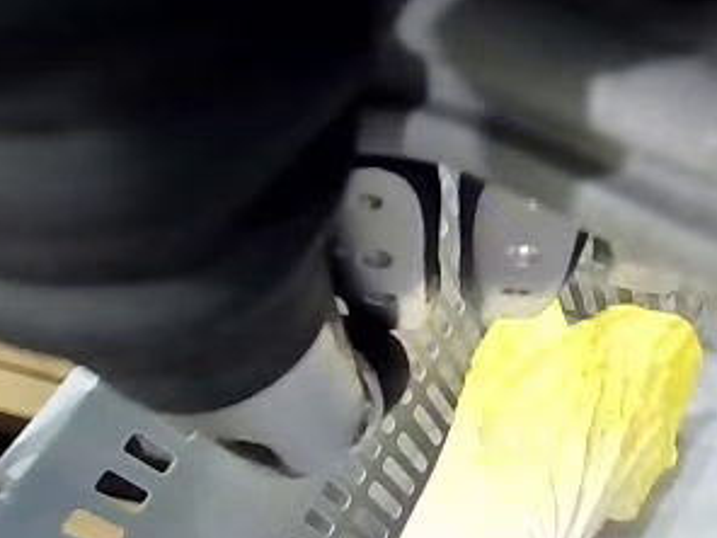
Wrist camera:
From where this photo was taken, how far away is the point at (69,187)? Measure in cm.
5.5 cm.
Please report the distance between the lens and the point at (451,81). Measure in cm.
6.6 cm.
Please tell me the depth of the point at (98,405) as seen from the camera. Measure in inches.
8.0 in.
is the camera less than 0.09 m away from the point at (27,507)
No.
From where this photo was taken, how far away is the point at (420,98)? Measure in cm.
6.8 cm.
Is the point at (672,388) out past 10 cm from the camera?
Yes.
